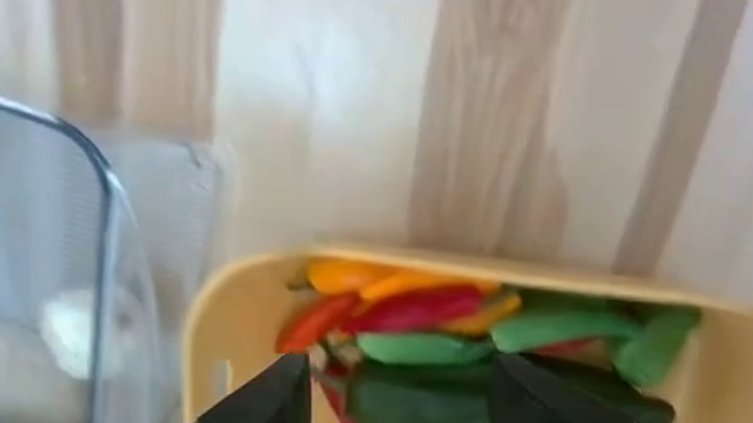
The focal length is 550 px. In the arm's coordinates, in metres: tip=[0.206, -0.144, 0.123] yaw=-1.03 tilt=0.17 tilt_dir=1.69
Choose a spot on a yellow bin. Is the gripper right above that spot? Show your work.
Yellow bin: at (750, 396)
Spot straight below the gripper: (418, 267)
Error right in the image ~ 0.118 m
Error up in the image ~ -0.044 m
Image right, in the arm's axes = (cos(yaw), sin(yaw)) = (cos(-1.03), sin(-1.03)) = (0.515, -0.857)
Image up, in the arm's axes = (-sin(yaw), cos(yaw)) = (0.857, 0.515)
Move = error right * image right + error up * image up = 0.118 * (0.515, -0.857) + (-0.044) * (0.857, 0.515) = (0.023, -0.124) m
Target = tip + move = (0.206, -0.144) + (0.023, -0.124) = (0.229, -0.268) m
Distance to move = sqrt(0.023**2 + (-0.124)**2) = 0.126 m
Lined up (within 0.02 m)? 0.126 >= 0.02, so no
